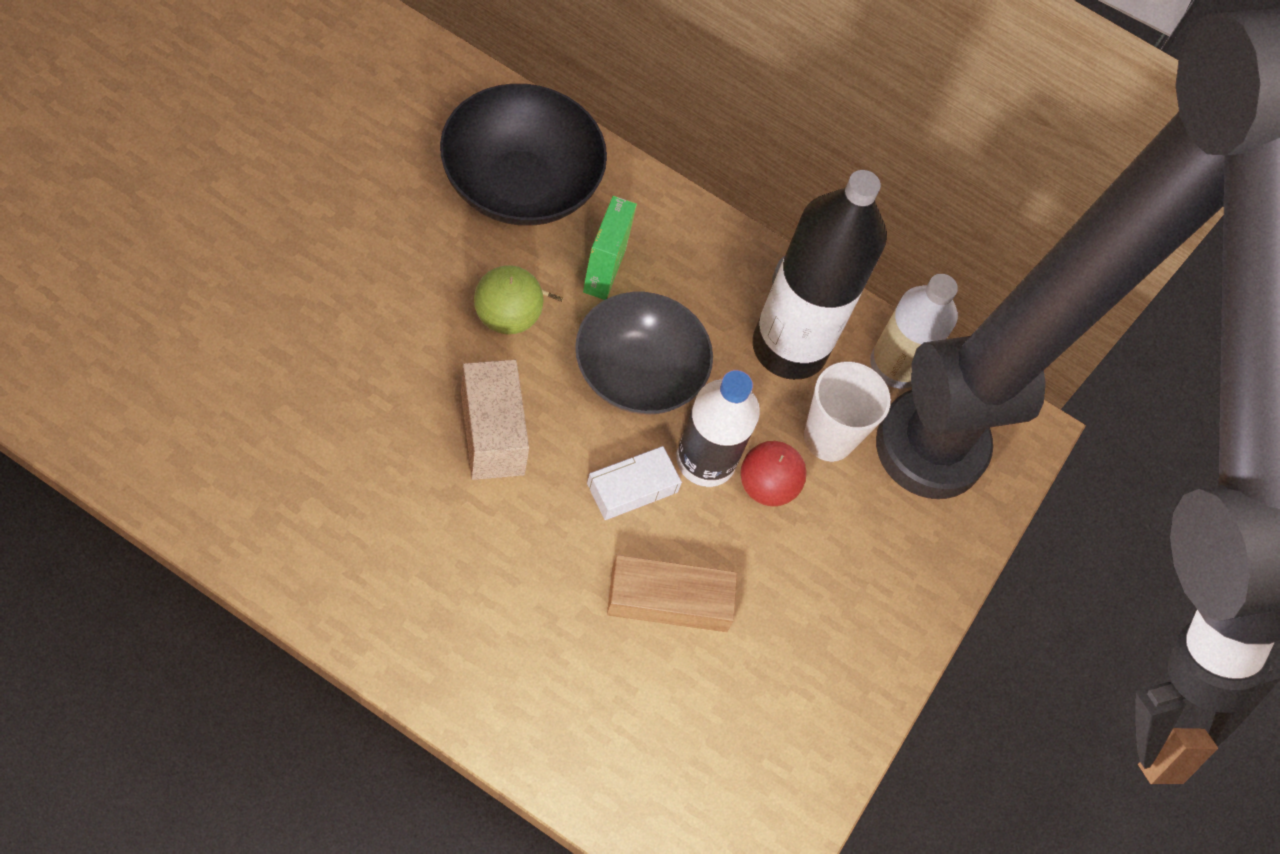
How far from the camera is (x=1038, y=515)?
253.0 cm

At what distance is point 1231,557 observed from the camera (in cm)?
105.9

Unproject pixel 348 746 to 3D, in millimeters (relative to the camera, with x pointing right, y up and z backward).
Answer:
(-416, -456, -2207)

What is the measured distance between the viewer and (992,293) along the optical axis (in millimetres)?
2180

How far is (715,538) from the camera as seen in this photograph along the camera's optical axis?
1612 mm

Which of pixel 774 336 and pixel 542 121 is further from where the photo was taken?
pixel 542 121

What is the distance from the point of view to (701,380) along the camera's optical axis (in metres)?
1.652

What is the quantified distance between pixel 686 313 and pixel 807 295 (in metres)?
0.166

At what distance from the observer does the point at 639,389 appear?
167.4 cm

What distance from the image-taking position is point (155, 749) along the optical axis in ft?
7.111

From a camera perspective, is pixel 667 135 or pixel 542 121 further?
pixel 667 135

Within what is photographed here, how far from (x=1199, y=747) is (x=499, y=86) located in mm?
1028

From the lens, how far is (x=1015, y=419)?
1.542 metres

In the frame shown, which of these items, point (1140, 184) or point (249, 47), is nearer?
point (1140, 184)

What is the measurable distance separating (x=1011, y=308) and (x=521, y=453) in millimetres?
505

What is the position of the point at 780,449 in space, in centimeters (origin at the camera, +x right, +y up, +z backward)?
(14.5, -2.3, -159.9)

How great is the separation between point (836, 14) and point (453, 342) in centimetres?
68.0

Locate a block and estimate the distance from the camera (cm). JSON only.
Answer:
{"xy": [672, 593], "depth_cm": 153.8}

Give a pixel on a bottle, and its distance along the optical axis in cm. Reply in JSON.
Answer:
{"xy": [821, 279], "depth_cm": 153.1}
